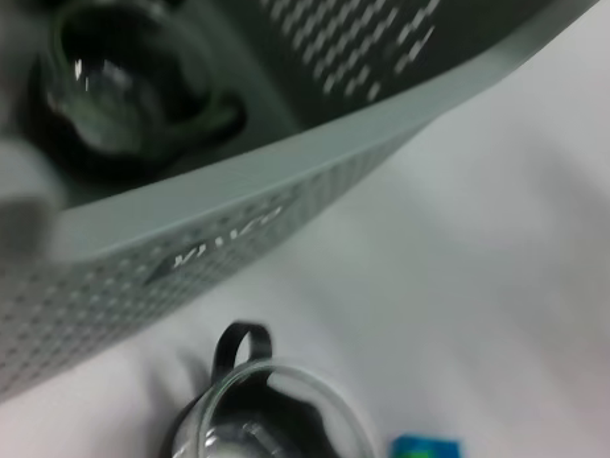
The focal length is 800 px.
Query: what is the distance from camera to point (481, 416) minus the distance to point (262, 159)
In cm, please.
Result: 21.8 centimeters.
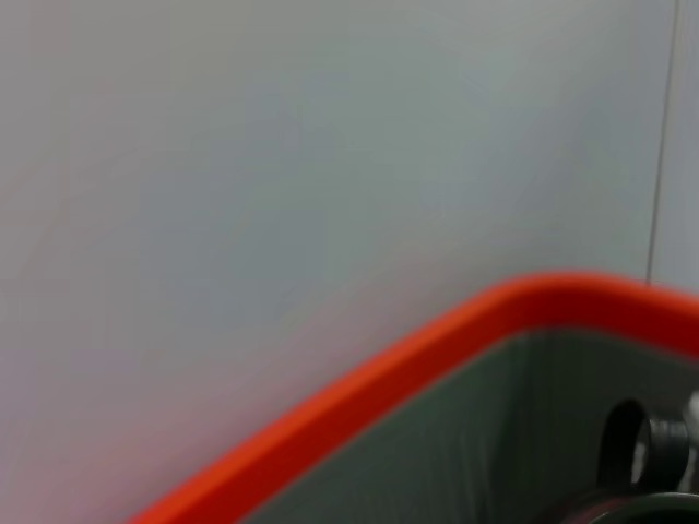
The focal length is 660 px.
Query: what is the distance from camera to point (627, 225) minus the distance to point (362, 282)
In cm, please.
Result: 12.7 centimeters.
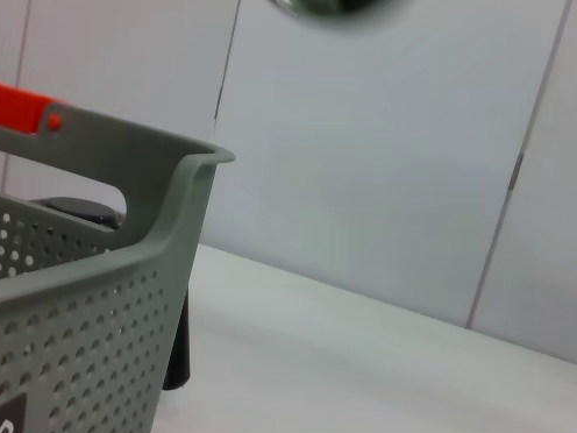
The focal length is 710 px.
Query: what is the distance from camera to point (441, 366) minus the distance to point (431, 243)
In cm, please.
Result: -16.7 centimeters.
